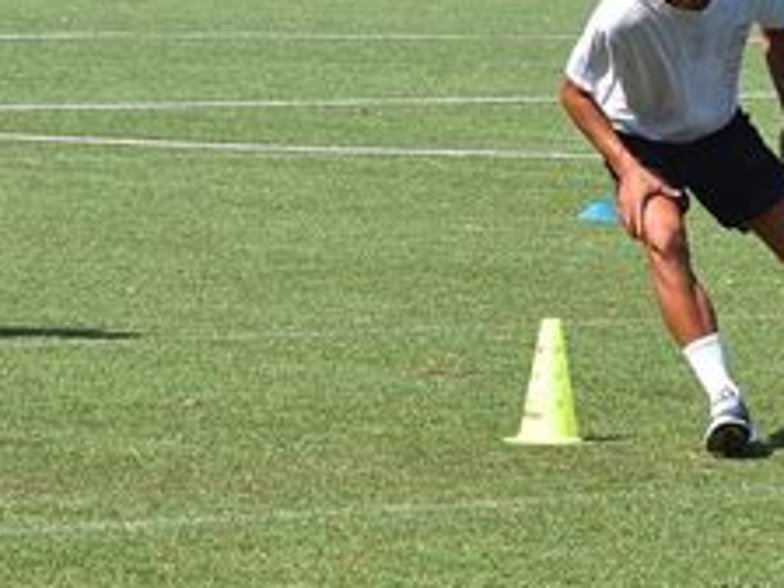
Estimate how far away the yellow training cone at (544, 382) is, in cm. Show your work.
Edge pixels: (558, 318), (528, 446)
Actual size ≈ 37.4 cm
Apparent size = √((558 − 528)² + (446 − 318)²) = 131 px
Focal length ≈ 4210 px
Depth = focal length × actual size / apparent size = 4210 × 37.4 / 131 = 1201.9 cm
